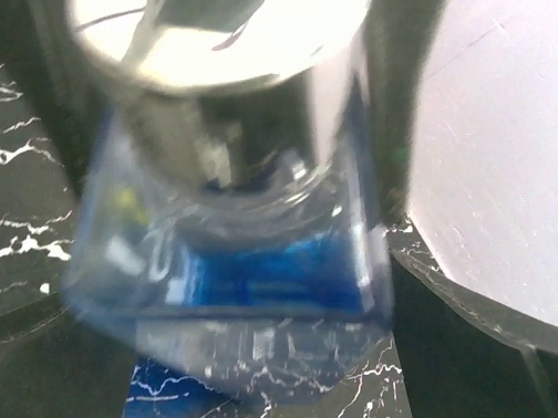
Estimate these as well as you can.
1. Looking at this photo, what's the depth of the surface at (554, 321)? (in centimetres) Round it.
55
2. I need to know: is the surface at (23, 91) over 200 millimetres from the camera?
no
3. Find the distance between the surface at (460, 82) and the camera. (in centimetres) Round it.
59
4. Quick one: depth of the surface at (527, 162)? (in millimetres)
550
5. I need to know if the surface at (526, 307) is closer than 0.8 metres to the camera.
yes
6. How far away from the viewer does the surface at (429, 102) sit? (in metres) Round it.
0.62
